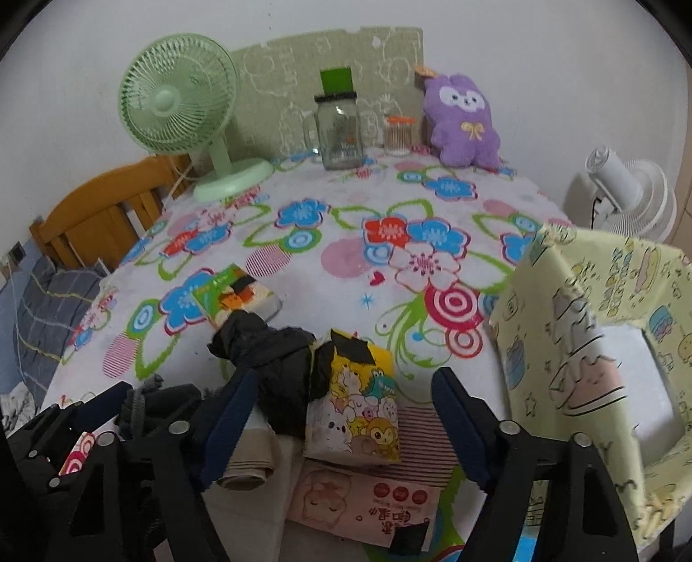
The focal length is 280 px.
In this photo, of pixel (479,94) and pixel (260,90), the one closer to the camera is pixel (479,94).
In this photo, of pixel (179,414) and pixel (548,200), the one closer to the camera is pixel (179,414).
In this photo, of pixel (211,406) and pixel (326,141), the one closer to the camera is pixel (211,406).
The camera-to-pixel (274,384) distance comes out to 14.6 centimeters.
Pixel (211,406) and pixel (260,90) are 62.2 centimeters apart.
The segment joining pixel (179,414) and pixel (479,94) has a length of 64.0 centimeters.
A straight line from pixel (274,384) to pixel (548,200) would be 46.8 centimeters long.
